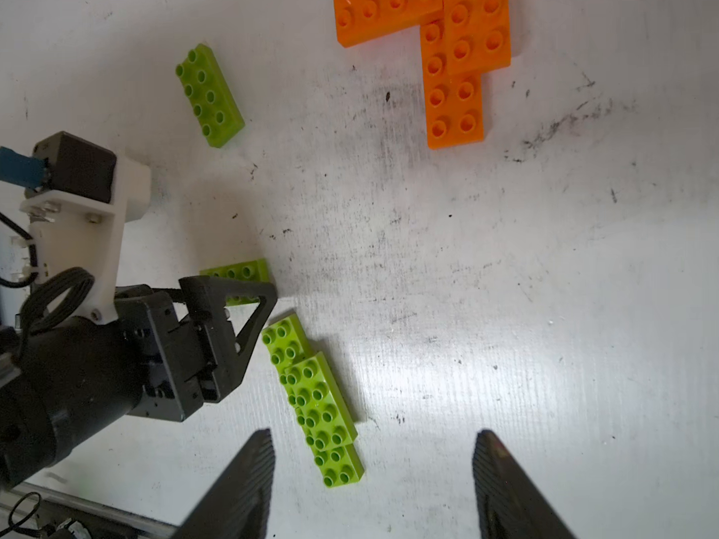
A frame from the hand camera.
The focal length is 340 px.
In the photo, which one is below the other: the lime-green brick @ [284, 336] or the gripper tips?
The gripper tips.

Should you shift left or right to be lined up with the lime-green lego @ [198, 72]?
left

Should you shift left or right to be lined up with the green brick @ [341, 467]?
left

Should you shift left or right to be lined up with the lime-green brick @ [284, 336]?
left

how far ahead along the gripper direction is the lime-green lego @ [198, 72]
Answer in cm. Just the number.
21.7

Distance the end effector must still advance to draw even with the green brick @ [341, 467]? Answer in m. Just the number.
0.100

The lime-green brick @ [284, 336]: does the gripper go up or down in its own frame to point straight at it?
down

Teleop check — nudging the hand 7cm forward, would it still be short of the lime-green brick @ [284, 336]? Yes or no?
Yes.

